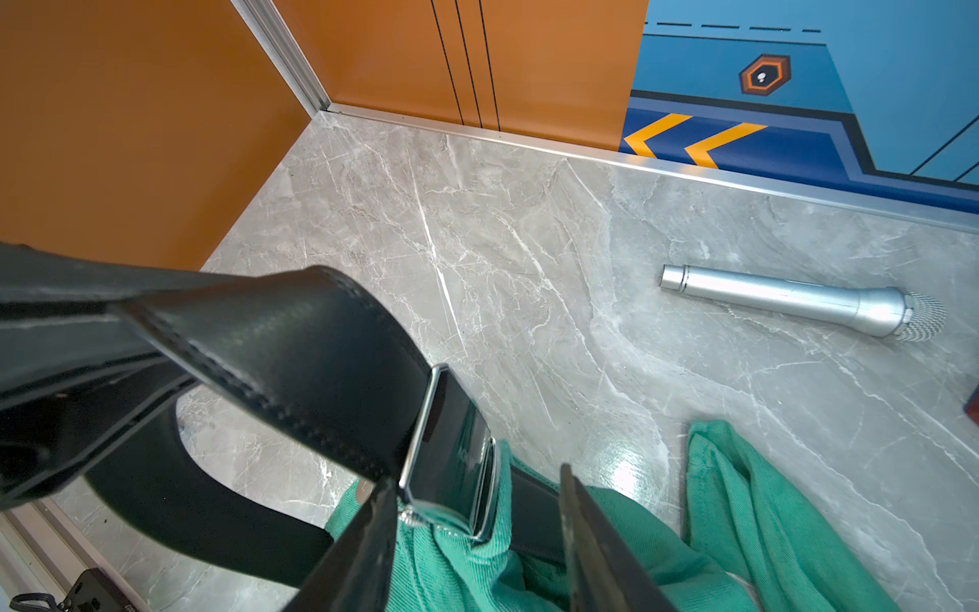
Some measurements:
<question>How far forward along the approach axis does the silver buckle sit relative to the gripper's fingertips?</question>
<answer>11 millimetres.</answer>
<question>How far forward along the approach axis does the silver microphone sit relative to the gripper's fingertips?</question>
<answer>232 millimetres.</answer>
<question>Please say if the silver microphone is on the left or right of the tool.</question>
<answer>Right.</answer>
